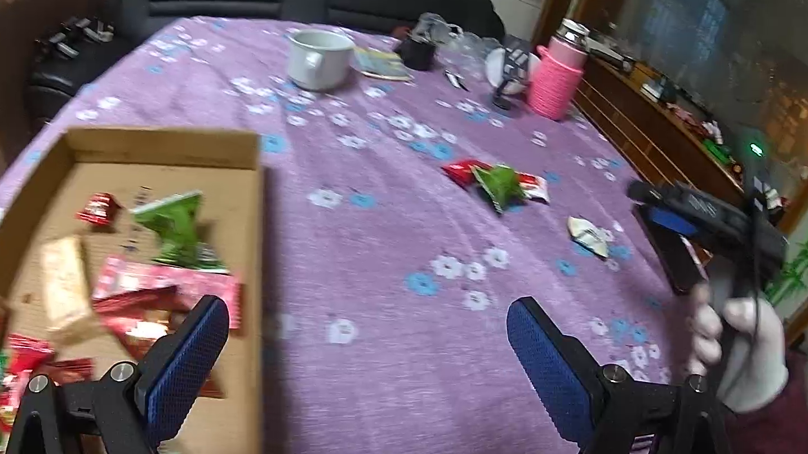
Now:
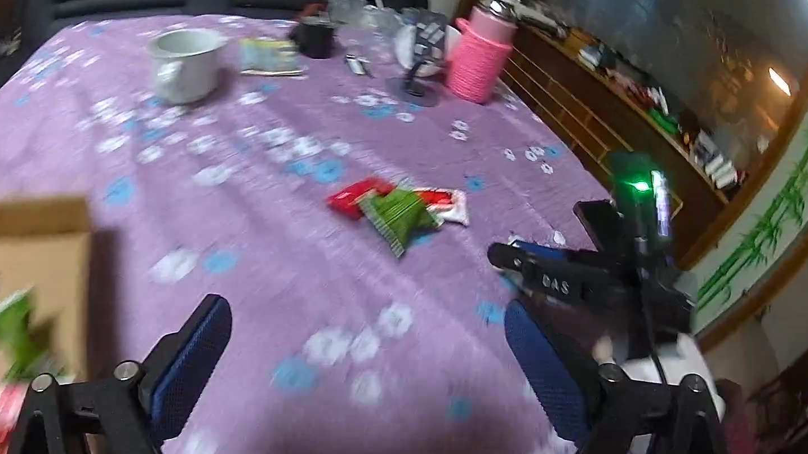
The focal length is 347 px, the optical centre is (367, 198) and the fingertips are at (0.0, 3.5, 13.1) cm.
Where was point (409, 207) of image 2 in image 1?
[506, 179]
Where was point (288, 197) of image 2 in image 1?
[414, 164]
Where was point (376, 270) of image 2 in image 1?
[483, 221]
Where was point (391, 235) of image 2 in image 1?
[493, 197]
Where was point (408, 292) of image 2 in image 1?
[506, 240]
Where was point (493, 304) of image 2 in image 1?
[567, 261]
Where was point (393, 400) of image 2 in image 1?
[496, 312]
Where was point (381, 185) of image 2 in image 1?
[483, 164]
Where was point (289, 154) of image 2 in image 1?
[411, 135]
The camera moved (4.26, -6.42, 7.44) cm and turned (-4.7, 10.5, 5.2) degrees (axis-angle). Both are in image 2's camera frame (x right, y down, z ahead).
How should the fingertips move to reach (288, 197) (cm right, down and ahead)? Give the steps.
Same point in image 1: (414, 164)
Lens distortion: small
With the camera's turn undone = (414, 164) rotated by (4.7, -10.5, -5.2) degrees = (346, 134)
Disparity in y = 134 − 197 = -63 px
Pixels from centre = 134 − 198 = -64 px
Depth = (focal length × move down − pixels from centre × move ahead) / disparity = (347 × (-6.42) − (-64) × 7.44) / (-63) = (-2227.74 − (-476.16)) / (-63) = -1751.58 / (-63) = 27.8 cm
Right of the camera = (x − centre x) × depth / focal length = (288 − 367) × 27.8 / 347 = -6.3 cm
Down from the camera = (y − centre y) × depth / focal length = (197 − 198) × 27.8 / 347 = -0.1 cm
Offset = (right, down, depth) − fingertips = (-6.3, -0.1, 27.8) − (0.0, 3.5, 13.1) = (-6.3, -3.6, 14.7) cm
Between the fingers? no
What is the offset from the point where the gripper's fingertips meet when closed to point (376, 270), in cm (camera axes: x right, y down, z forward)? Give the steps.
Same point in image 1: (483, 221)
Lens distortion: small
With the camera's turn undone = (483, 221) rotated by (4.7, -10.5, -5.2) degrees = (416, 185)
Disparity in y = 185 − 270 = -85 px
Pixels from centre = 185 − 198 = -13 px
Depth = (focal length × move down − pixels from centre × move ahead) / disparity = (347 × (-6.42) − (-13) × 7.44) / (-85) = (-2227.74 − (-96.72)) / (-85) = -2131.02 / (-85) = 25.1 cm
Right of the camera = (x − centre x) × depth / focal length = (376 − 367) × 25.1 / 347 = 0.7 cm
Down from the camera = (y − centre y) × depth / focal length = (270 − 198) × 25.1 / 347 = 5.2 cm
Offset = (right, down, depth) − fingertips = (0.7, 5.2, 25.1) − (0.0, 3.5, 13.1) = (0.7, 1.7, 12.0) cm
Between the fingers? no
